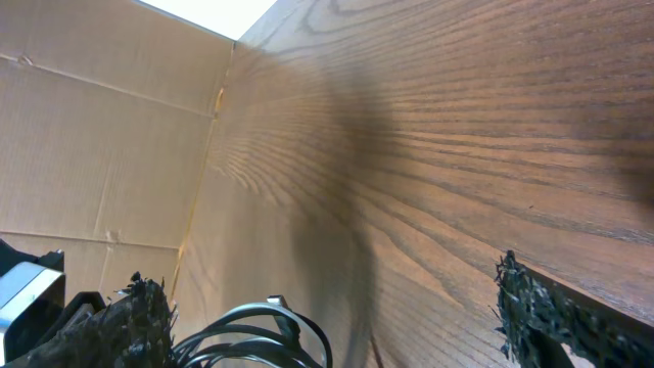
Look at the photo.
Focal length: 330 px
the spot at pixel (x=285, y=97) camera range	46.3 centimeters
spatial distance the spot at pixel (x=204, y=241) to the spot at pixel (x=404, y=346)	60.4 centimeters
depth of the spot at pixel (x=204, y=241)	71.6 centimeters
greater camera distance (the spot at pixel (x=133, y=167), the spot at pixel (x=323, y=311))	the spot at pixel (x=133, y=167)
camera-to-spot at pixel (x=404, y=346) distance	19.6 centimeters
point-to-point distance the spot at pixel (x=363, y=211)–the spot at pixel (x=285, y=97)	26.4 centimeters
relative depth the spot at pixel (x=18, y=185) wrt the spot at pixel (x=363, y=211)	49.9 centimeters
